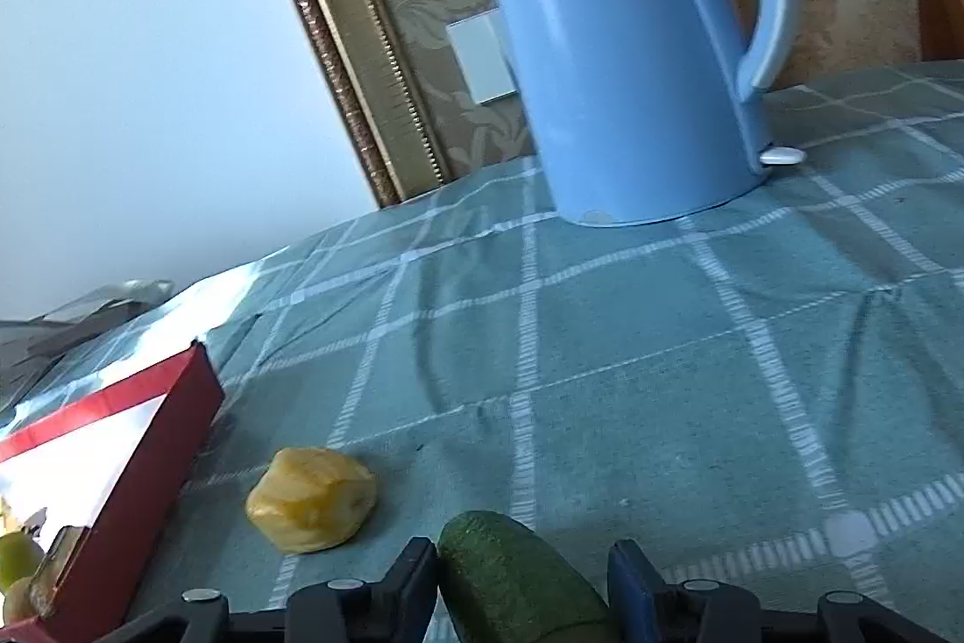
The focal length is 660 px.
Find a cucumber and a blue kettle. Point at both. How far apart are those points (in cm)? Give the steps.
Cucumber: pixel (540, 641), depth ≈ 10.5 cm
Blue kettle: pixel (638, 75), depth ≈ 32.1 cm
Difference in the image plane ≈ 22.2 cm
Depth difference = 32.1 − 10.5 = 21.6 cm
Straight-line distance = √(difference in the image plane² + depth difference²) = √(22.2² + 21.6²) = 31.0 cm
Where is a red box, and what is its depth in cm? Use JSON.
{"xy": [112, 439], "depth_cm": 35.1}
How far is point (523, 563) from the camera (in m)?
0.122
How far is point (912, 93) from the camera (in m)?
0.422
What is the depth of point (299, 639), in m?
0.077
